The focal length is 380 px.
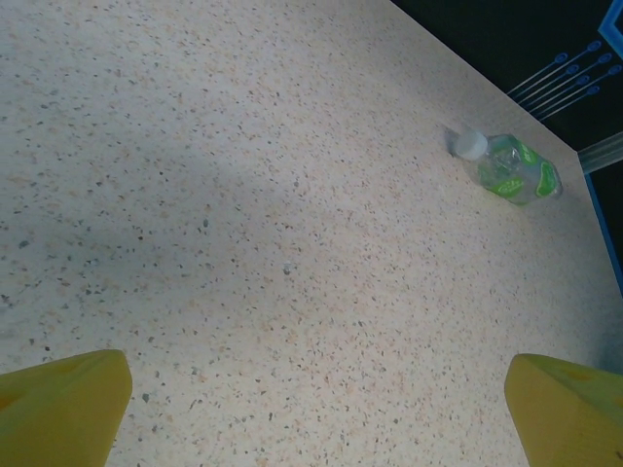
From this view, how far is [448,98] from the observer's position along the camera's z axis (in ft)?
1.66

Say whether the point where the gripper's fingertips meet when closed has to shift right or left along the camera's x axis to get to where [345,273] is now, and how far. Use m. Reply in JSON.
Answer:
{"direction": "right", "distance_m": 0.025}

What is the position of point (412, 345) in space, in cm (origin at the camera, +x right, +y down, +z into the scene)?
(8.3, 9.3, 31.0)

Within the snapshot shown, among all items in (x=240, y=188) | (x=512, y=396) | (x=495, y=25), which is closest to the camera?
(x=512, y=396)

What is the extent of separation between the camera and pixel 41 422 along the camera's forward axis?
6.6cm

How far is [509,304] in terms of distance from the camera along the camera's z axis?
1.372 feet

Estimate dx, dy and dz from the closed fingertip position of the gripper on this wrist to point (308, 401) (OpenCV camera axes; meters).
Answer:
(-0.003, 0.073, 0.148)

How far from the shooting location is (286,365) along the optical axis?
0.791 ft

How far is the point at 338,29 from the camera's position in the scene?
0.41m

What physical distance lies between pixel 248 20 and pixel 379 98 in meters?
0.15

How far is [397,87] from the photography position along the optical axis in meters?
0.44

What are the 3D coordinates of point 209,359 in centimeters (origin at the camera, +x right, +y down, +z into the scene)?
(-5.8, 7.2, 21.5)

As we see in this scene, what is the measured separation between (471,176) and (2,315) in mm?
457

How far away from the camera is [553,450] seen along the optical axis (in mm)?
76

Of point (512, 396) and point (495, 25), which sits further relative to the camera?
point (495, 25)

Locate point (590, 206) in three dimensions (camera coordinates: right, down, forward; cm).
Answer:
(51.4, -4.8, 69.1)

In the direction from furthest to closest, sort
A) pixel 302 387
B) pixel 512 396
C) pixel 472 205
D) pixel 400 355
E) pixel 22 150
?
pixel 472 205
pixel 400 355
pixel 302 387
pixel 22 150
pixel 512 396

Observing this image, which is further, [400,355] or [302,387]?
[400,355]

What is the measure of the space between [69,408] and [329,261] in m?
0.23

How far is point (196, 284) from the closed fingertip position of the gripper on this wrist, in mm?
150

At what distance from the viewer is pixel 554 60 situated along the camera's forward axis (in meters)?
0.59

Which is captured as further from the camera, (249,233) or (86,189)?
(249,233)

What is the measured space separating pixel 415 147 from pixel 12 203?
1.176ft

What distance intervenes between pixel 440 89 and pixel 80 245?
46.7cm

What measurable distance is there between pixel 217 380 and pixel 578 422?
18.4cm

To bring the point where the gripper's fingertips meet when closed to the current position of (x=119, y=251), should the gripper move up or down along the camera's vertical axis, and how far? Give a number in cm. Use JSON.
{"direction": "up", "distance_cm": 2.4}

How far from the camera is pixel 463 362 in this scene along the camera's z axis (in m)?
0.34
